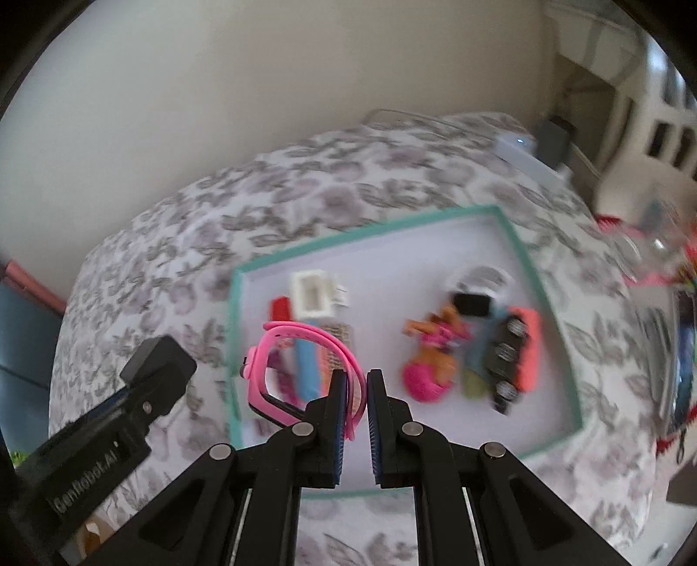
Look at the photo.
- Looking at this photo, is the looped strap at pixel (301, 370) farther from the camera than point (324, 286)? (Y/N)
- N
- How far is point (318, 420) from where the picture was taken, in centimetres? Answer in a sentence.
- The camera is separated from point (318, 420) by 8.5 cm.
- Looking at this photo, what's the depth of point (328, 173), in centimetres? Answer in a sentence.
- The distance between the lens and point (328, 173) is 34.7 cm.
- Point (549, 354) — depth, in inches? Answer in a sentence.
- Point (549, 354) sits 7.3 in from the camera.
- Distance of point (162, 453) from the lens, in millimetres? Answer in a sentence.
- Point (162, 453) lies at roughly 231 mm from the camera.
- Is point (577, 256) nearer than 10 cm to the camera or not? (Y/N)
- N
